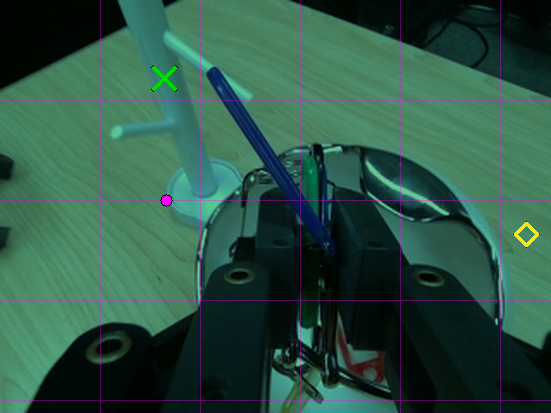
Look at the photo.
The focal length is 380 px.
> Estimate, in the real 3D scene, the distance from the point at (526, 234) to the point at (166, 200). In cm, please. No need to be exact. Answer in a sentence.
Measured in 3D, the distance from the point at (526, 234) to the point at (166, 200) is 27 cm.
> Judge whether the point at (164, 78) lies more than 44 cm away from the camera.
No.
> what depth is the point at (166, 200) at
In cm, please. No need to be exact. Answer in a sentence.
From the lens, the point at (166, 200) is about 30 cm away.
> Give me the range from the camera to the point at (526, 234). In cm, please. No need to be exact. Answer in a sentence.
The scene depth at the point at (526, 234) is 25 cm.
